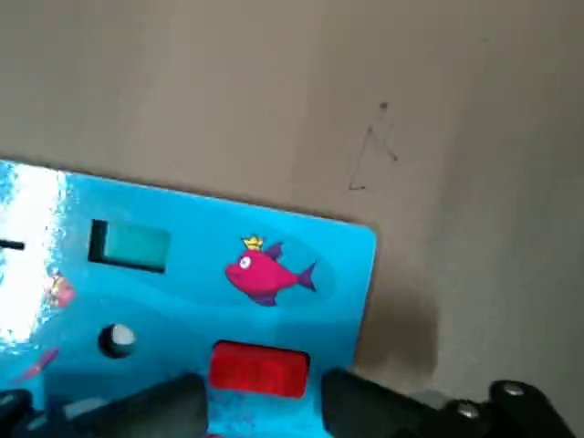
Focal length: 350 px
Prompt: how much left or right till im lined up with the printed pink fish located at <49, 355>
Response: 8.0 centimeters left.

